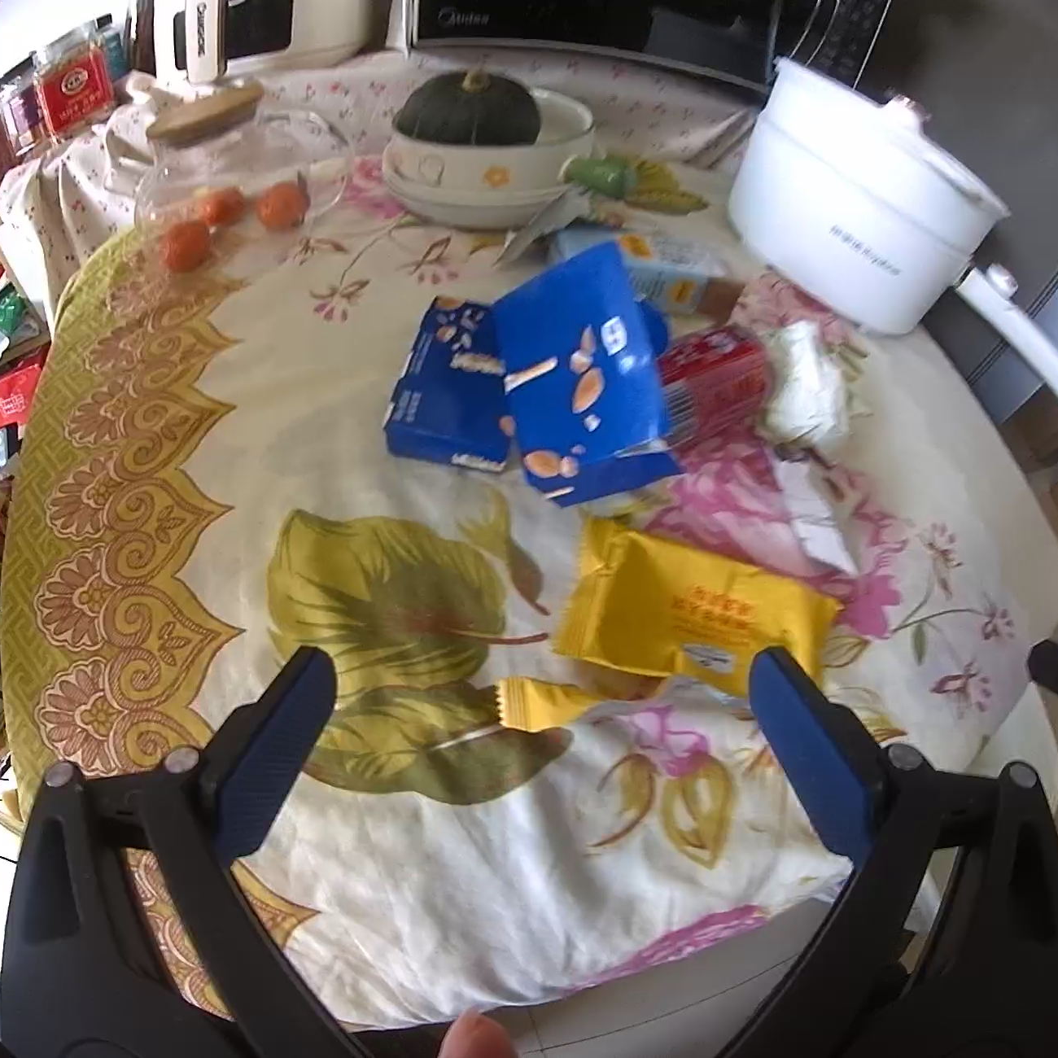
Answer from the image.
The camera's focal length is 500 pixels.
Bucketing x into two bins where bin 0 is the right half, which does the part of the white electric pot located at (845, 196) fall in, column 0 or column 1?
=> column 0
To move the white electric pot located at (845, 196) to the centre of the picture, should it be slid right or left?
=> left
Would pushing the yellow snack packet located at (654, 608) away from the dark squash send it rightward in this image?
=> yes
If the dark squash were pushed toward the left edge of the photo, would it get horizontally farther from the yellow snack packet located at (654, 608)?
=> yes
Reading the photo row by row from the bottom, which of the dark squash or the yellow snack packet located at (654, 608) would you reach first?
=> the yellow snack packet
